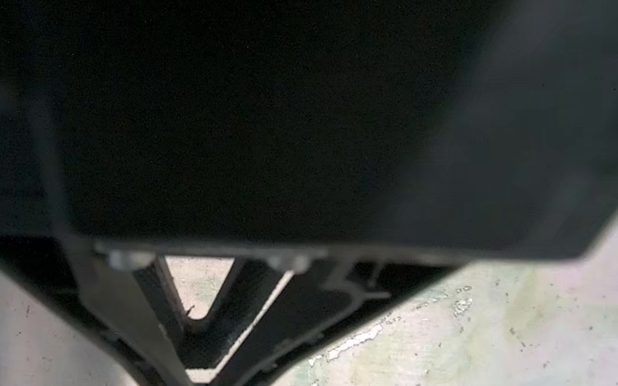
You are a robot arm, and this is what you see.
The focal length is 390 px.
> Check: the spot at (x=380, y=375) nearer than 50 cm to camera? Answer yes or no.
Yes.
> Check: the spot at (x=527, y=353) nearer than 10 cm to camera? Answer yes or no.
No.
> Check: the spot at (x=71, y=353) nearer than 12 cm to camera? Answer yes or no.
No.
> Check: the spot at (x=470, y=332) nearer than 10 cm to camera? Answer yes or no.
No.
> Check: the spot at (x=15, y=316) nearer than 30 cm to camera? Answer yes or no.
Yes.
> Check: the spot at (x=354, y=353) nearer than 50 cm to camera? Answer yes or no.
Yes.
